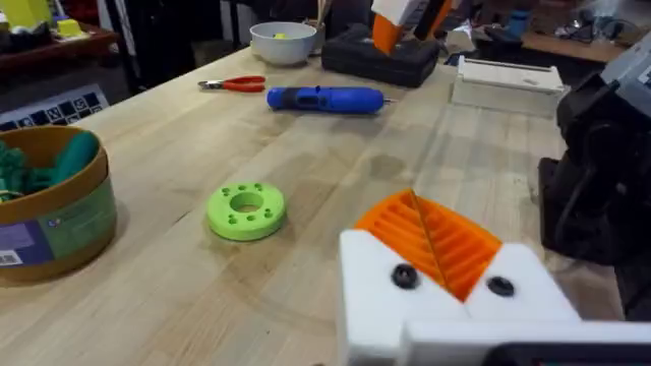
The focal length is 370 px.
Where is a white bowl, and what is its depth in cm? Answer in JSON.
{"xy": [283, 51], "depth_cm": 81.6}
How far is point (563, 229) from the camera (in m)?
0.415
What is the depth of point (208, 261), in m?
0.375
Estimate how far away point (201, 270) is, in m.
0.366
